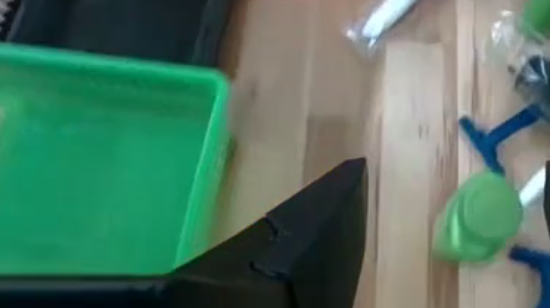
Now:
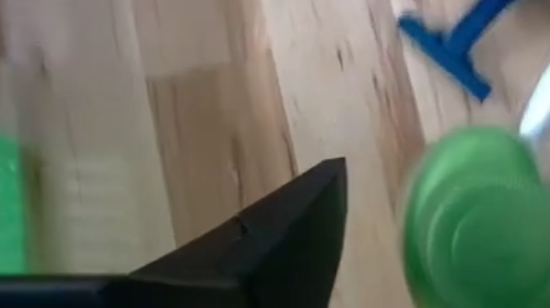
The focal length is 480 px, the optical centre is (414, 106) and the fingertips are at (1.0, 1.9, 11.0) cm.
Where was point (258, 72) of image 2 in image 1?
[372, 128]
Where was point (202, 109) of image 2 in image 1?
[334, 140]
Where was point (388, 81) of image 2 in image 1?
[445, 153]
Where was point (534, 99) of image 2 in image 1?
[529, 184]
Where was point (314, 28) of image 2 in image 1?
[410, 112]
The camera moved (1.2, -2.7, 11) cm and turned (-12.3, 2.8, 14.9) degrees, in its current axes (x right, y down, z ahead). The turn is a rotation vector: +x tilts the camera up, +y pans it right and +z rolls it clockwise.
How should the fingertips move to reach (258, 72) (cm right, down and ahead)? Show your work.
In image 1: (372, 128)
Lens distortion: small
Corrected for the turn = (372, 128) rotated by (12.3, -2.8, -14.9) degrees = (342, 39)
Parallax in x = 342 - 258 = 84 px
Pixels from centre = 342 - 414 = -72 px
Depth = (focal length * move right - pixels from centre * move ahead) / parallax = (480 * 1.2 - (-72) * 11) / 84 = (576 - (-792)) / 84 = 1368 / 84 = 16.3 cm
Right of the camera = (x - centre x) * depth / focal length = (258 - 414) * 16.3 / 480 = -5.3 cm
Down from the camera = (y - centre y) * depth / focal length = (72 - 106) * 16.3 / 480 = -1.2 cm
Offset = (right, down, depth) - fingertips = (-5.3, -1.2, 16.3) - (1.0, 1.9, 11.0) = (-6.3, -3.1, 5.3) cm
Would the fingertips close on that exact spot? no
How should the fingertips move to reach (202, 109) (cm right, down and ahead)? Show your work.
In image 1: (334, 140)
Lens distortion: small
Corrected for the turn = (334, 140) rotated by (12.3, -2.8, -14.9) degrees = (308, 60)
Parallax in x = 308 - 202 = 106 px
Pixels from centre = 308 - 414 = -106 px
Depth = (focal length * move right - pixels from centre * move ahead) / parallax = (480 * 1.2 - (-106) * 11) / 106 = (576 - (-1166)) / 106 = 1742 / 106 = 16.4 cm
Right of the camera = (x - centre x) * depth / focal length = (202 - 414) * 16.4 / 480 = -7.2 cm
Down from the camera = (y - centre y) * depth / focal length = (109 - 106) * 16.4 / 480 = 0.1 cm
Offset = (right, down, depth) - fingertips = (-7.2, 0.1, 16.4) - (1.0, 1.9, 11.0) = (-8.2, -1.8, 5.4) cm
Would the fingertips close on that exact spot? no
